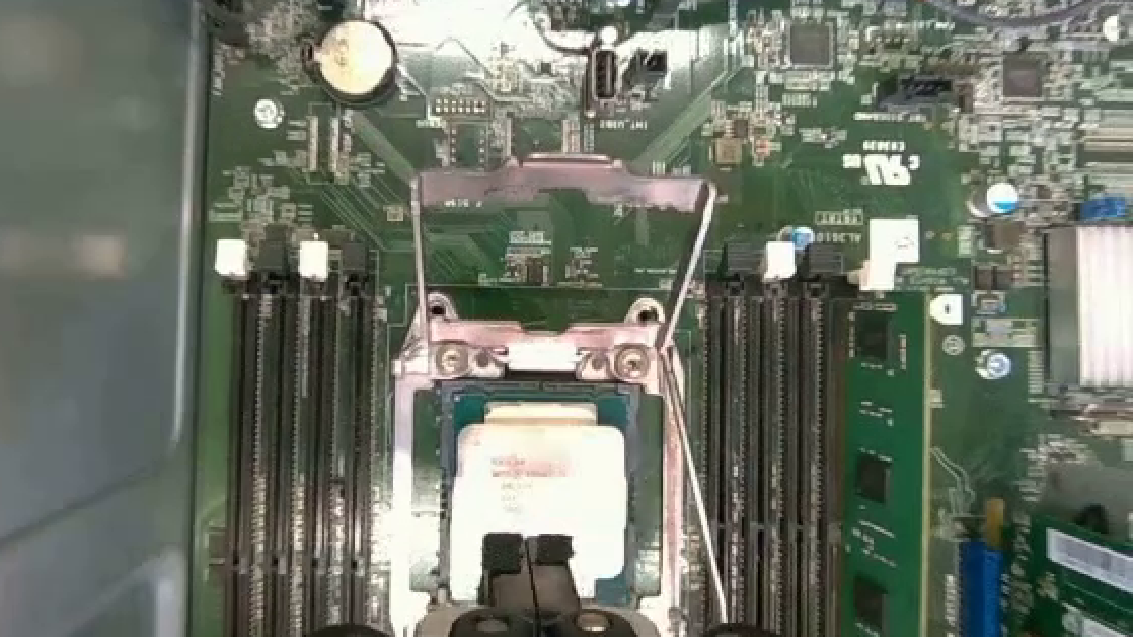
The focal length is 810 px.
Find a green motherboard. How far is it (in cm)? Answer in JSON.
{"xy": [882, 159], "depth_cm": 21.5}
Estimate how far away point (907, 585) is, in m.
0.180
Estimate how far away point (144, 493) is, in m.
0.187
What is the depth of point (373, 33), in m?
0.212
